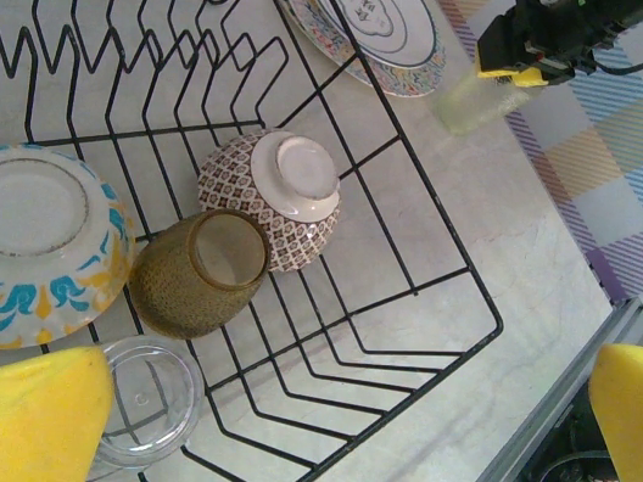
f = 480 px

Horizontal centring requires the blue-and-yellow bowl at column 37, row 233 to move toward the right.
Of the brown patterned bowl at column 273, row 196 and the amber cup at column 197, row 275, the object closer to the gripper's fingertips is the amber cup.
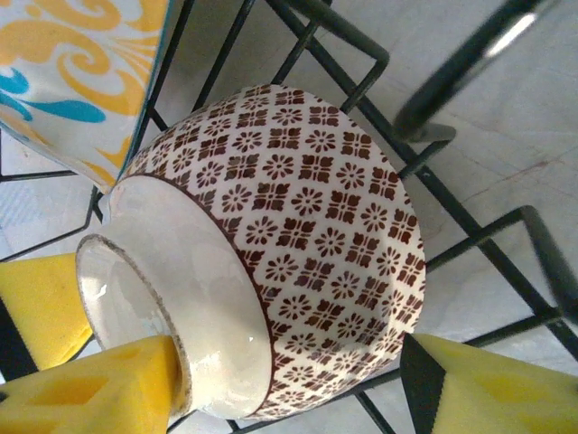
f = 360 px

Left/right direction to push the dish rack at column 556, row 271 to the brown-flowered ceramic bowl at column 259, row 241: left.
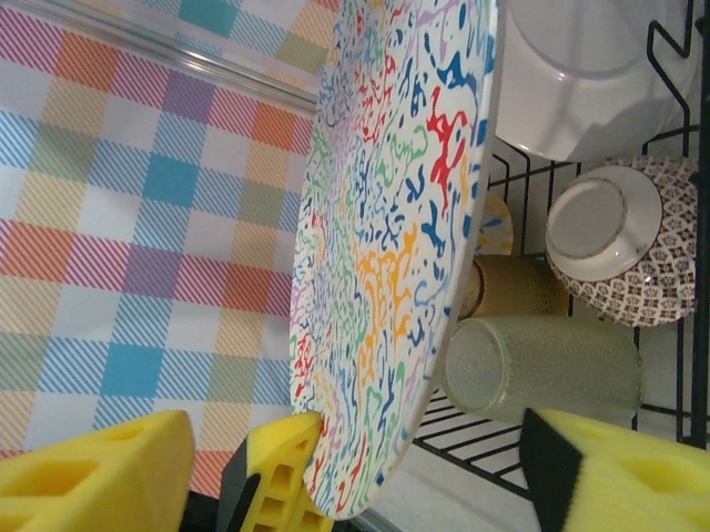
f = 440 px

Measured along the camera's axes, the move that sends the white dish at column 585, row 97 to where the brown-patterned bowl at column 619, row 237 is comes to 0 centimeters to the right, 9 centimeters down and 3 centimeters back.
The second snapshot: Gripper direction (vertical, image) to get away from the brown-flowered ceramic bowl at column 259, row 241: down.
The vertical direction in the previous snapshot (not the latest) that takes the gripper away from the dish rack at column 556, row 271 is down.
